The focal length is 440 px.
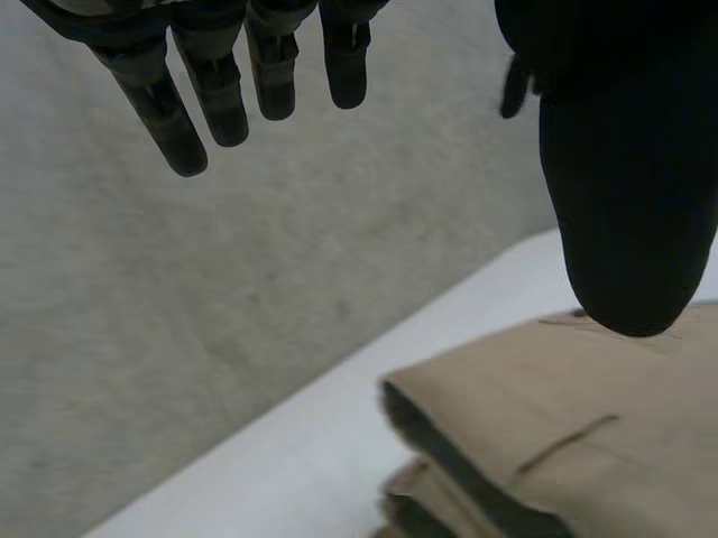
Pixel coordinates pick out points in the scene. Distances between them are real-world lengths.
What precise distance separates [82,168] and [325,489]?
1.554 ft

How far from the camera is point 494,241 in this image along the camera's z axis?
2.794ft

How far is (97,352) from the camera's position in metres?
0.532

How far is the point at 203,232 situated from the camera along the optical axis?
1.976 feet

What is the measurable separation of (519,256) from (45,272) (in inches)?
28.59

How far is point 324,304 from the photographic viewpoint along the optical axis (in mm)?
676

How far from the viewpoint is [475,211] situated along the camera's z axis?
834 millimetres

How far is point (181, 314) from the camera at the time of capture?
1.904ft

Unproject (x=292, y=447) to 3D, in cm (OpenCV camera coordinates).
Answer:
(-7.8, 20.3, 50.7)

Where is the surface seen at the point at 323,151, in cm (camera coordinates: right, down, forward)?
(-5.7, -19.1, 69.5)

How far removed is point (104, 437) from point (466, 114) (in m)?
0.783

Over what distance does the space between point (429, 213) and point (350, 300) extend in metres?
0.221

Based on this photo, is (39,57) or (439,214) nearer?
(39,57)

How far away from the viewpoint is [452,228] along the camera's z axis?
0.806m

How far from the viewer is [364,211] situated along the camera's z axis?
28.43 inches

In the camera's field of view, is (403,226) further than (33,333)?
Yes

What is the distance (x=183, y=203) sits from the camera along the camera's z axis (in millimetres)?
593

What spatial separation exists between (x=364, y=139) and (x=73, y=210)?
17.06 inches

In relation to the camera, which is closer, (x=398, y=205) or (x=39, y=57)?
(x=39, y=57)

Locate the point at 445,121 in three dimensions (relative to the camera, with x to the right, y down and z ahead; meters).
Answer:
(0.160, -0.281, 0.817)

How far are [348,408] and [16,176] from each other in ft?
1.565
